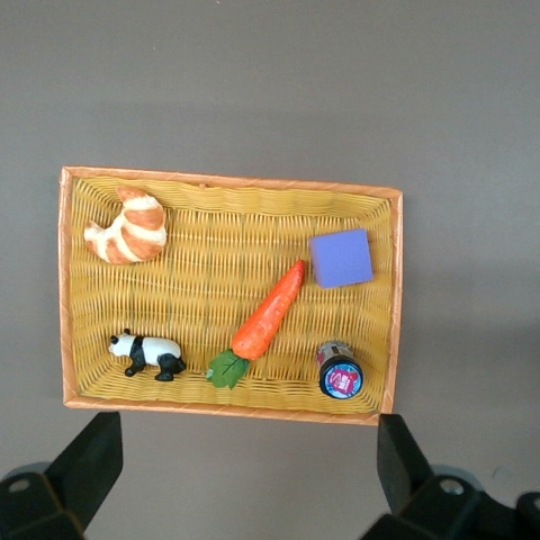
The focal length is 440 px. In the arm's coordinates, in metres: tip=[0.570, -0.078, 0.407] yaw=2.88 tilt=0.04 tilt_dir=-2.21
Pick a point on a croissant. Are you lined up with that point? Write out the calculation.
Croissant: at (134, 239)
Spot straight below the gripper: (264, 309)
Offset right in the picture ≈ -0.152 m
Offset up in the picture ≈ 0.089 m
Picture right, in the arm's axes = (cos(yaw), sin(yaw)) = (cos(2.88), sin(2.88)) = (-0.966, 0.259)
Picture up, in the arm's axes = (-sin(yaw), cos(yaw)) = (-0.259, -0.966)
Move = offset right · picture right + offset up · picture up = -0.152 · (-0.966, 0.259) + 0.089 · (-0.259, -0.966) = (0.124, -0.125) m
New position = tip + move = (0.570, -0.078) + (0.124, -0.125) = (0.694, -0.203) m
Length of the move = √(0.124² + (-0.125)²) = 0.176 m
Lined up (within 0.02 m)? 0.176 ≥ 0.02, so no
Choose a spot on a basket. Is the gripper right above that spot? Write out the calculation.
Basket: at (240, 231)
Spot straight below the gripper: (264, 309)
Offset right in the picture ≈ -0.031 m
Offset up in the picture ≈ 0.098 m
Picture right, in the arm's axes = (cos(yaw), sin(yaw)) = (cos(2.88), sin(2.88)) = (-0.966, 0.259)
Picture up, in the arm's axes = (-sin(yaw), cos(yaw)) = (-0.259, -0.966)
Move = offset right · picture right + offset up · picture up = -0.031 · (-0.966, 0.259) + 0.098 · (-0.259, -0.966) = (0.005, -0.103) m
New position = tip + move = (0.570, -0.078) + (0.005, -0.103) = (0.575, -0.181) m
Length of the move = √(0.005² + (-0.103)²) = 0.103 m
Lined up (within 0.02 m)? 0.103 ≥ 0.02, so no
